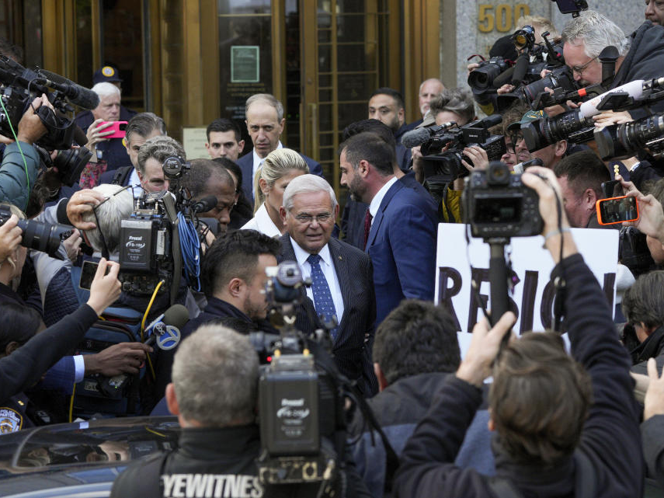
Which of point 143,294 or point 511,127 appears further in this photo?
point 511,127

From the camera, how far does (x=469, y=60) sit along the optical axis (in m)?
8.80

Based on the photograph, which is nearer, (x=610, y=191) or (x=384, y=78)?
(x=610, y=191)

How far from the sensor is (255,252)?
170 inches

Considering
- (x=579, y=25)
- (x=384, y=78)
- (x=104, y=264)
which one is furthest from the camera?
(x=384, y=78)

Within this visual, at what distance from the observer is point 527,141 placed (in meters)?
5.06

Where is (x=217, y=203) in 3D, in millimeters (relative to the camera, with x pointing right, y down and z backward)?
(-646, -257, -5574)

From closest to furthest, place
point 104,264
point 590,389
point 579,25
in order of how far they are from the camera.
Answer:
1. point 590,389
2. point 104,264
3. point 579,25

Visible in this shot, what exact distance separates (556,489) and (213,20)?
26.2 feet

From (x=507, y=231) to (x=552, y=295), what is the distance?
1608 millimetres

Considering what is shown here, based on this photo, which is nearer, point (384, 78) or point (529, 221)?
point (529, 221)

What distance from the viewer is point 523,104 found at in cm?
624

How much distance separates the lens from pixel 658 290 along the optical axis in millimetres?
3842

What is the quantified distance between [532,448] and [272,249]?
7.03 ft

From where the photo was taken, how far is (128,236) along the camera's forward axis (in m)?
4.01

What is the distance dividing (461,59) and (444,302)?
16.0ft

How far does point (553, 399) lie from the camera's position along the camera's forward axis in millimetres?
2426

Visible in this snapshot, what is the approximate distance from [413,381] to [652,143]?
1957mm

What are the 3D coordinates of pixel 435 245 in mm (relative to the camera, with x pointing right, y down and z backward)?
(555, -17, -5321)

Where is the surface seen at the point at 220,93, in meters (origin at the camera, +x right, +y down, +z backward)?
(-1.11, -1.54, -9.87)

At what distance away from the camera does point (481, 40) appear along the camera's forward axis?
8.87 m

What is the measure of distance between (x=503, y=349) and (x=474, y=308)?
1906 mm

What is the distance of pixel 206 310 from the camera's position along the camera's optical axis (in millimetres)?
4265
